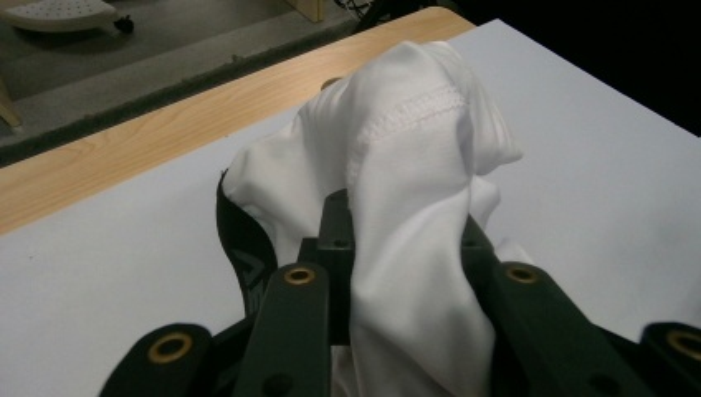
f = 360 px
**Question:** At which pixel can you see the white cloth, and how far away, in centimetres?
**Answer:** [405, 199], 8.2 centimeters

**Question:** The point at [311, 68] — depth?
**Answer:** Close to 43.0 centimeters.

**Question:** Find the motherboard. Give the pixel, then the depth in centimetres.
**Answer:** The camera can't see the motherboard from here.

**Question:** Please tell me the depth of the point at [443, 136] as seen from the camera.
**Answer:** 8.2 centimeters or so.

